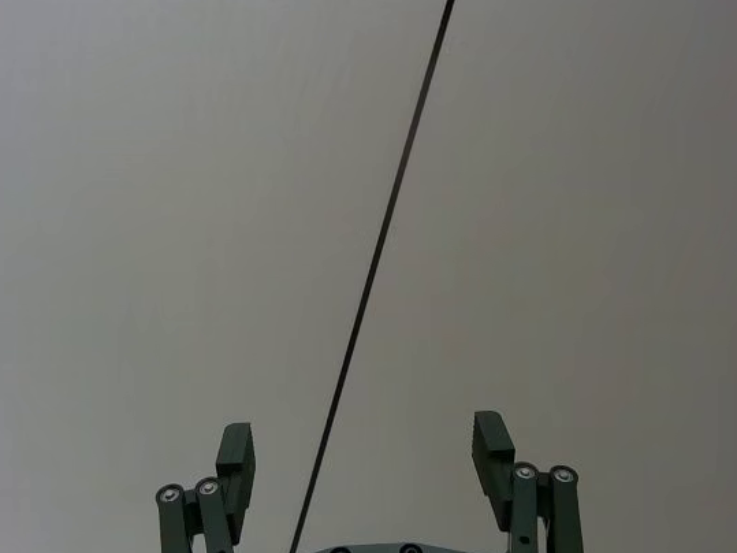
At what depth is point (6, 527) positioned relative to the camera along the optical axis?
35.7cm

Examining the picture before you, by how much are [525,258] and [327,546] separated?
0.738 ft

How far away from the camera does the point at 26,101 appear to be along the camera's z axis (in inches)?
11.78

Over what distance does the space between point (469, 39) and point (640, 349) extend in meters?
0.201

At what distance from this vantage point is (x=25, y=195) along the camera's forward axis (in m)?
0.310

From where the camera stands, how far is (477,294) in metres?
0.313

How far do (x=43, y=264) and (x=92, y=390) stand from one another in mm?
84

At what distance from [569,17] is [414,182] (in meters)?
0.116

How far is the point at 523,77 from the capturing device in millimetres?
289

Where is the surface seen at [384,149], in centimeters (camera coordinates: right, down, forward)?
(0.9, -7.0, 29.9)

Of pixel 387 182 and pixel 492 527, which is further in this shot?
pixel 492 527

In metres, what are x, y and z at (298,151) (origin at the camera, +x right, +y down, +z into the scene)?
(-0.039, -0.070, 0.301)

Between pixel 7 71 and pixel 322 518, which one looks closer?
pixel 7 71

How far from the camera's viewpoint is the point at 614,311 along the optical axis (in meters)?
0.313

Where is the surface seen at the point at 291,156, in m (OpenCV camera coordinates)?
(-0.043, -0.067, 0.301)

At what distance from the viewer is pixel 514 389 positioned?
1.065 feet

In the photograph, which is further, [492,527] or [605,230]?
[492,527]

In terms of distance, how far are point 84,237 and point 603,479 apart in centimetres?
34.8

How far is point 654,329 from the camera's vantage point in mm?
314

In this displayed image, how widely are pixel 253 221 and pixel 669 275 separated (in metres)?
0.238

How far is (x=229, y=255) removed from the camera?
31.4 centimetres
